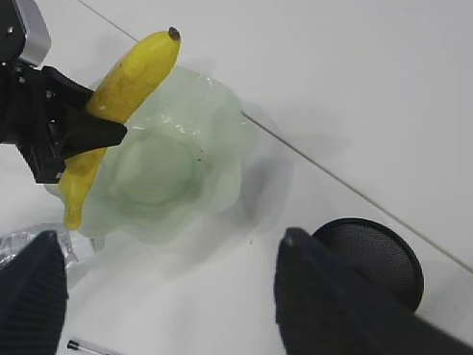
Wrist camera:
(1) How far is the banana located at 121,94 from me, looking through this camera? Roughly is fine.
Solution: ~36 cm
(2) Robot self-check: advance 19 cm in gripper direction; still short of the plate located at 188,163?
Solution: yes
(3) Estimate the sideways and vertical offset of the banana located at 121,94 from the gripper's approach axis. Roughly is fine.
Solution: 3 cm left, 4 cm down
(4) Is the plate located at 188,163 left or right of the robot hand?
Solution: right
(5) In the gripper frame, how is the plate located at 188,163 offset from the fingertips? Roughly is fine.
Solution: 3 cm right, 17 cm down, 38 cm forward
